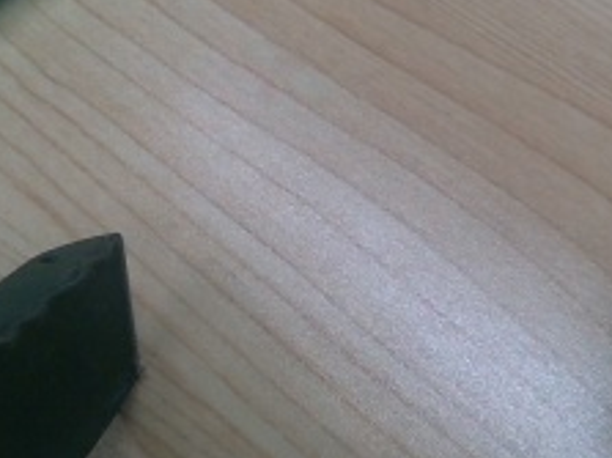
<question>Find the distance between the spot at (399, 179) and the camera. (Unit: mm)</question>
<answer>~109mm</answer>
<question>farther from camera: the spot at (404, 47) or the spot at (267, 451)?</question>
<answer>The spot at (404, 47)</answer>
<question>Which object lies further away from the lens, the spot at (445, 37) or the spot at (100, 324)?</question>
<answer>The spot at (445, 37)</answer>
